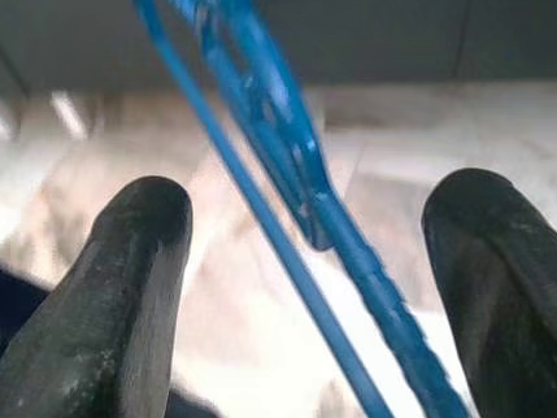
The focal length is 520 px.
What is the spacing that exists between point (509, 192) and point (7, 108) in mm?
1192

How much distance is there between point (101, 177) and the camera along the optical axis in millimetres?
1043

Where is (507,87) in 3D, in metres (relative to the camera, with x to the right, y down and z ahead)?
(0.476, -0.253, 1.067)

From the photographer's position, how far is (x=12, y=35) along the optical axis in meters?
0.808

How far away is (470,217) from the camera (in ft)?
0.276

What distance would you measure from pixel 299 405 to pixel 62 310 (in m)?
0.759

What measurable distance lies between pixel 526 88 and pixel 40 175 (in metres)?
1.022

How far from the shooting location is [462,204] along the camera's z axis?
8.8cm

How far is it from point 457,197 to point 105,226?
0.195 feet

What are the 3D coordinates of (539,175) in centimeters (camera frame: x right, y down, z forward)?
(47.5, -6.0, 94.1)

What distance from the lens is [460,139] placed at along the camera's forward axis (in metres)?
1.005

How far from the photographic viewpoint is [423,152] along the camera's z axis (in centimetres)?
99.6

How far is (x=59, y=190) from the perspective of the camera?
103.2 centimetres

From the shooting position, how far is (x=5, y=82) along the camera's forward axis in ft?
2.921

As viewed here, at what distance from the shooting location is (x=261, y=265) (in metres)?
0.902

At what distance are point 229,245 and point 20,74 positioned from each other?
1.545ft

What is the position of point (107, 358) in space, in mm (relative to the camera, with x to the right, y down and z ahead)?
(-19, 17, 58)
